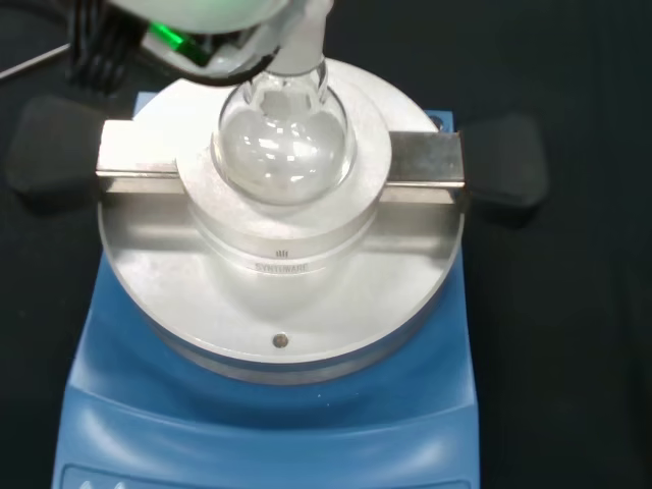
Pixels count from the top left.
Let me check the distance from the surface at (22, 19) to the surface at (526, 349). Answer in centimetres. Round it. around 36 centimetres
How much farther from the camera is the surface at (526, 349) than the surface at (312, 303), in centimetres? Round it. around 9 centimetres
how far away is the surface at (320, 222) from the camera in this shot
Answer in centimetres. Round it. around 22 centimetres
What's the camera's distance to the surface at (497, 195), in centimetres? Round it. around 23 centimetres
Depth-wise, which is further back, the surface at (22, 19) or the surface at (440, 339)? the surface at (22, 19)
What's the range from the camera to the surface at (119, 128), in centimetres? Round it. around 24 centimetres
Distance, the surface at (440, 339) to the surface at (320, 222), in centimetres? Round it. around 8 centimetres
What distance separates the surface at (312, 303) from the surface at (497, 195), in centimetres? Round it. around 8 centimetres
